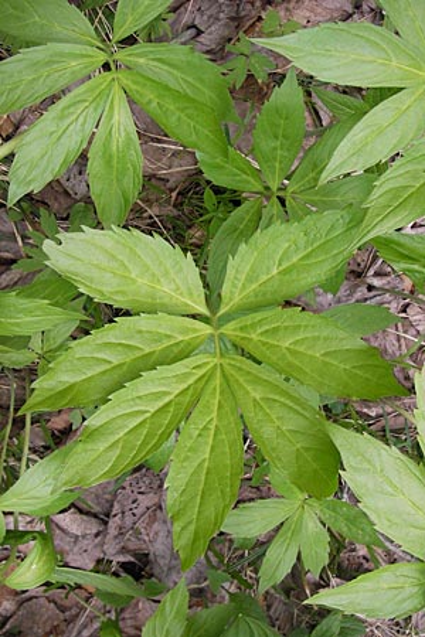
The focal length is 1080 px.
What's the camera depth reading for the green leaflet seen at (206, 470)? Its depth is about 44.7 cm.
Determine the physical width of the green leaflet seen at (206, 470). Around 2.9 cm across.
What's the end-to-end length of the green leaflet seen at (206, 470)? It comes to about 8.5 cm.
